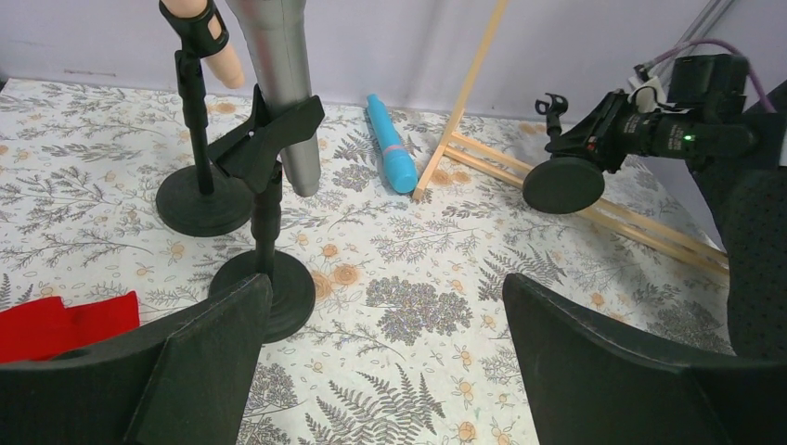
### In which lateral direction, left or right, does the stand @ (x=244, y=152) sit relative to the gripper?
Left

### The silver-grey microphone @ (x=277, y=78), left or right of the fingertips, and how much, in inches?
2.8 inches left

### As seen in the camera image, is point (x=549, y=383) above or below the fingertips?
Below

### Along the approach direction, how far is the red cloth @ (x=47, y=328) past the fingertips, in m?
0.064 metres

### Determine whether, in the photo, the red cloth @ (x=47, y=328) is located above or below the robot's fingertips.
Below

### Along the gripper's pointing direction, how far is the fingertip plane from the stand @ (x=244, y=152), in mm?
121 millimetres

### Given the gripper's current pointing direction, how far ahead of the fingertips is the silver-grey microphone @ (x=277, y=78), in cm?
14.6 centimetres

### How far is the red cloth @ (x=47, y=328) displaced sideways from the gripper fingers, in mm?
286 millimetres left

